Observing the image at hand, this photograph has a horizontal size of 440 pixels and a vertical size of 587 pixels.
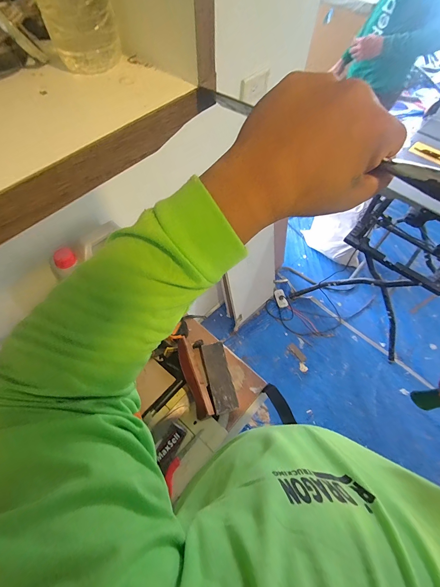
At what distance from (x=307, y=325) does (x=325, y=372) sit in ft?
0.958

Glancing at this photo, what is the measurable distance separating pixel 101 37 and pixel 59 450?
12.50 inches

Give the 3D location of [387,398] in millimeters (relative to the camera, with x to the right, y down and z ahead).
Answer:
(883, 555, 1506)

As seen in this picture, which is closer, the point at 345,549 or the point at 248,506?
the point at 345,549

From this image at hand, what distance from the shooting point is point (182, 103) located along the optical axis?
244 millimetres

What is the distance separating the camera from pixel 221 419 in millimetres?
686

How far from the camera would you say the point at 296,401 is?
1.556 metres

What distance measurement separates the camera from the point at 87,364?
7.68 inches

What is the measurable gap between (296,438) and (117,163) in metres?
0.353

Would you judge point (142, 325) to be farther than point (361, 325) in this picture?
No

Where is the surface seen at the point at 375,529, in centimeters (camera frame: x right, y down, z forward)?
(10.1, 15.3, 18.6)

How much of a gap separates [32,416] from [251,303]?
151.7cm

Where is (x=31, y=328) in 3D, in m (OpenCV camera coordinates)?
(-0.127, 0.023, 0.192)

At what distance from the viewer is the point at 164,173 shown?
0.748m

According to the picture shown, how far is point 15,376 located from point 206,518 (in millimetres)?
161

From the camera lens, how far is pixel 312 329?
173.8 cm

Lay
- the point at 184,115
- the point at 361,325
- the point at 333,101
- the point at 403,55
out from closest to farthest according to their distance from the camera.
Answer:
1. the point at 333,101
2. the point at 184,115
3. the point at 403,55
4. the point at 361,325

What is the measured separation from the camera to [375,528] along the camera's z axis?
0.188 meters

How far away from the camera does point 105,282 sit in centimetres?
18.9

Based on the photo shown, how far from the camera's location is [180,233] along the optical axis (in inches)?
7.21

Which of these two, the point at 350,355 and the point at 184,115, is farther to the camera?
the point at 350,355

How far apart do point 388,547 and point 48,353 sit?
0.805ft

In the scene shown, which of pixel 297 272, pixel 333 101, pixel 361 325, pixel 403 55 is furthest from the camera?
pixel 297 272
